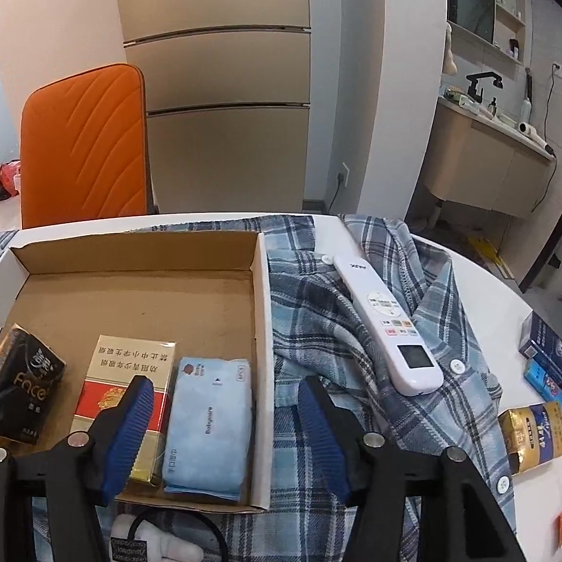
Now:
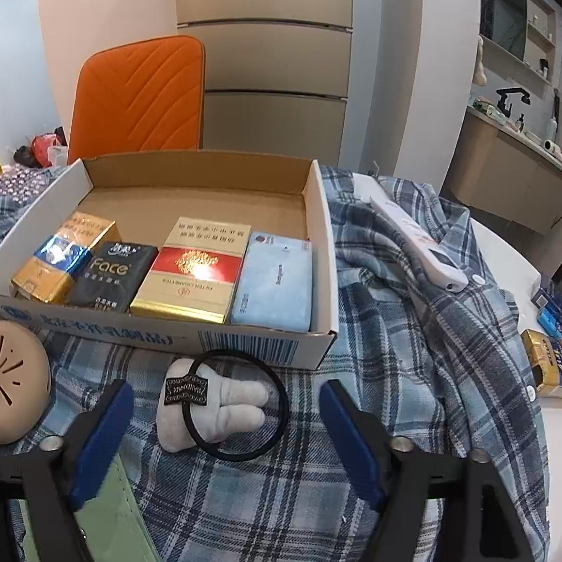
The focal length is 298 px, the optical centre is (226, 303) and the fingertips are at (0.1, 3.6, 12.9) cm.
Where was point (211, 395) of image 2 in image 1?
[151, 554]
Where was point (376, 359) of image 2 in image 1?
[325, 491]
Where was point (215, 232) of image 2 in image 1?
[136, 358]
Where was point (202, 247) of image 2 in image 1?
[123, 382]
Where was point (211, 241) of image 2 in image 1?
[132, 372]
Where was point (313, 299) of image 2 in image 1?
[251, 442]
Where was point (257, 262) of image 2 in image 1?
[185, 403]
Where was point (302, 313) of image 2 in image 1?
[235, 469]
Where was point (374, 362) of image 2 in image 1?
[323, 493]
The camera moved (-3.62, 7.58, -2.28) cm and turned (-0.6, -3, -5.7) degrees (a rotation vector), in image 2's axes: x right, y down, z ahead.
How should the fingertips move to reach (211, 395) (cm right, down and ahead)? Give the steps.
Same point in image 1: (151, 554)
Lens distortion: too large to triangulate
Estimated depth ~ 12.8 cm
Right of the camera ~ -0.7 cm
Down from the camera ~ 4.1 cm
From the fingertips = (right, down, depth) - fingertips = (-0.7, 4.1, 12.8) - (0.1, 3.6, 12.9) = (-0.8, 0.5, -0.1) cm
Between the fingers? yes
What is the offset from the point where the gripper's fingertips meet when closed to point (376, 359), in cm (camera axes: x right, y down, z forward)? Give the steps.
Same point in image 1: (325, 491)
Lens distortion: too large to triangulate
Estimated depth ~ 15.5 cm
Right of the camera ~ 8.7 cm
Down from the camera ~ 3.2 cm
From the fingertips = (right, down, depth) - fingertips = (8.7, 3.2, 15.5) - (0.1, 3.6, 12.9) = (8.6, -0.4, 2.6) cm
Between the fingers? no
